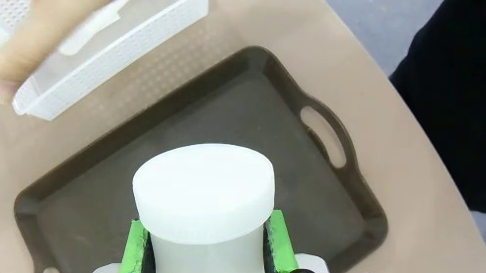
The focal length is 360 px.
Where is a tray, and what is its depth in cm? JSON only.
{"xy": [75, 216], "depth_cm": 43.0}
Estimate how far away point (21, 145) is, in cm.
46.1
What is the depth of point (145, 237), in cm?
13.0
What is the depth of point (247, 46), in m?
0.454
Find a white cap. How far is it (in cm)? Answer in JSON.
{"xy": [201, 194], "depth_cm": 11.9}
